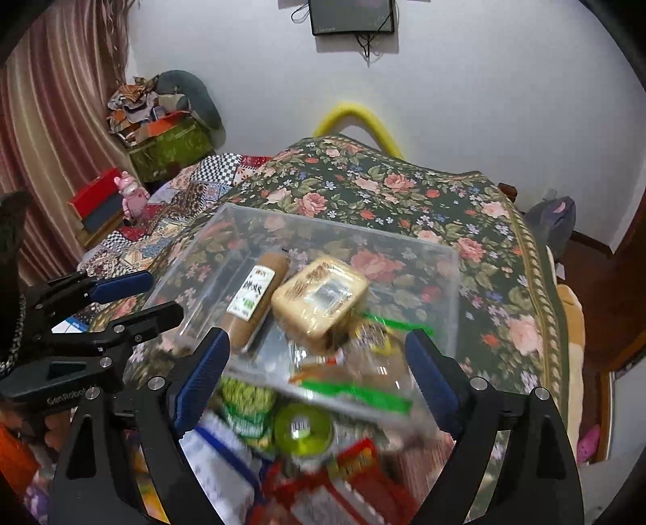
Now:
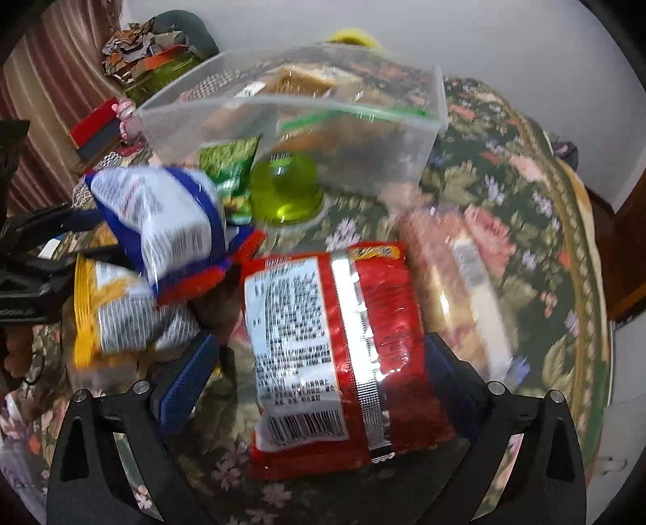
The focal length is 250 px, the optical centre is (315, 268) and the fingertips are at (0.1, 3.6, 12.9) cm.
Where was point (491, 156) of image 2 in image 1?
[491, 338]
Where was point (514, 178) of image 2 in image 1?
[508, 358]
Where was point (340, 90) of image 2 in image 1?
[351, 356]
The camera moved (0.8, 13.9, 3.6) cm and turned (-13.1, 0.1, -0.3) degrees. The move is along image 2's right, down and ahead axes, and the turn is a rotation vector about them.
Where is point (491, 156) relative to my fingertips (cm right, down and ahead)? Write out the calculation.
In image 1: (491, 338)
Lens distortion: too large to triangulate
Depth ≈ 19.0 cm
Right of the camera ≈ 18.0 cm
Down from the camera ≈ -11.4 cm
Offset = (right, down, depth) - fingertips = (18.0, -11.4, 19.0) - (0.1, 3.6, 12.9) = (17.9, -15.0, 6.1) cm
Between the fingers? no
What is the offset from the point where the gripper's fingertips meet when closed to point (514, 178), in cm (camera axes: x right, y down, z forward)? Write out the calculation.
In image 1: (508, 358)
Lens distortion: too large to triangulate
Depth ≈ 17.3 cm
Right of the camera ≈ 19.3 cm
Down from the camera ≈ -8.7 cm
Offset = (right, down, depth) - fingertips = (19.3, -8.7, 17.3) - (0.1, 3.6, 12.9) = (19.2, -12.3, 4.4) cm
Between the fingers? no
